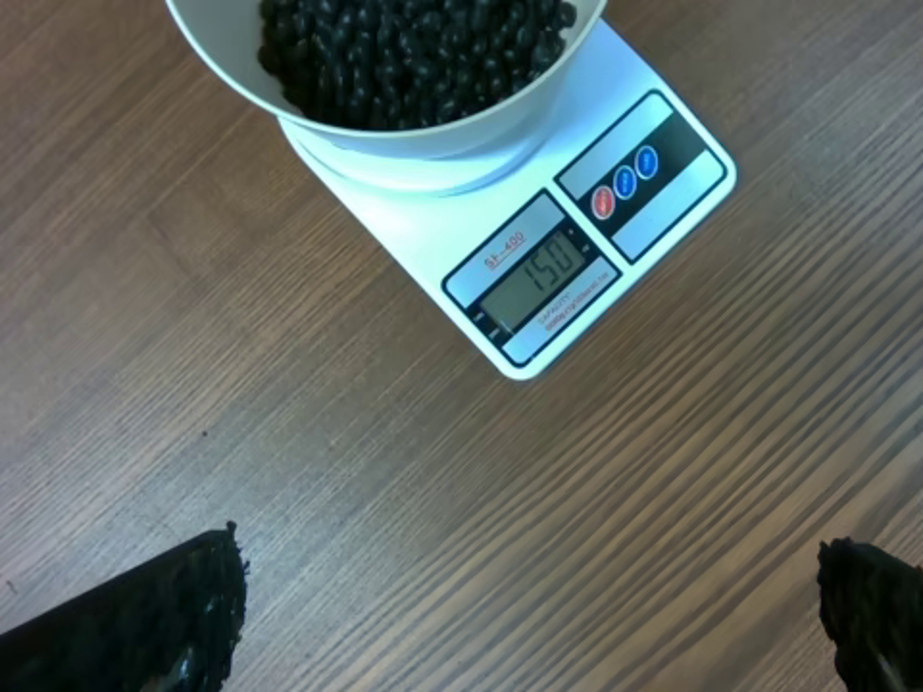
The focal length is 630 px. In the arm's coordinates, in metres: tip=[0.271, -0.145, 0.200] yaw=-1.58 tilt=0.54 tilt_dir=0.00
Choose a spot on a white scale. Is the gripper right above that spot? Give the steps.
White scale: pixel (570, 204)
Where the gripper would land: (549, 454)
Error right in the picture ≈ 0.008 m
Error up in the picture ≈ 0.118 m
Picture right, in the arm's axes = (cos(yaw), sin(yaw)) = (cos(-1.58), sin(-1.58)) = (-0.009, -1.000)
Picture up, in the arm's axes = (-sin(yaw), cos(yaw)) = (1.000, -0.009)
Move = error right × picture right + error up × picture up = 0.008 × (-0.009, -1.000) + 0.118 × (1.000, -0.009) = (0.118, -0.009) m
Target = tip + move = (0.271, -0.145) + (0.118, -0.009) = (0.389, -0.154) m
Length of the move = √(0.118² + (-0.009)²) = 0.118 m
Lined up (within 0.02 m)? 0.118 ≥ 0.02, so no
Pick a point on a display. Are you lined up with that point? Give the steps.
Display: pixel (552, 262)
Where the gripper would land: (549, 454)
Error right in the picture ≈ 0.000 m
Error up in the picture ≈ 0.091 m
Picture right, in the arm's axes = (cos(yaw), sin(yaw)) = (cos(-1.58), sin(-1.58)) = (-0.009, -1.000)
Picture up, in the arm's axes = (-sin(yaw), cos(yaw)) = (1.000, -0.009)
Move = error right × picture right + error up × picture up = 0.000 × (-0.009, -1.000) + 0.091 × (1.000, -0.009) = (0.091, -0.001) m
Target = tip + move = (0.271, -0.145) + (0.091, -0.001) = (0.362, -0.146) m
Length of the move = √(0.091² + (-0.001)²) = 0.091 m
Lined up (within 0.02 m)? 0.091 ≥ 0.02, so no
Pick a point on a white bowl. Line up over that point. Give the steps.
White bowl: pixel (214, 37)
Where the gripper would land: (549, 454)
Error right in the picture ≈ -0.125 m
Error up in the picture ≈ 0.158 m
Picture right, in the arm's axes = (cos(yaw), sin(yaw)) = (cos(-1.58), sin(-1.58)) = (-0.009, -1.000)
Picture up, in the arm's axes = (-sin(yaw), cos(yaw)) = (1.000, -0.009)
Move = error right × picture right + error up × picture up = -0.125 × (-0.009, -1.000) + 0.158 × (1.000, -0.009) = (0.159, 0.124) m
Target = tip + move = (0.271, -0.145) + (0.159, 0.124) = (0.430, -0.021) m
Length of the move = √(0.159² + 0.124²) = 0.202 m
Lined up before the move (within 0.02 m)? 0.202 ≥ 0.02, so no
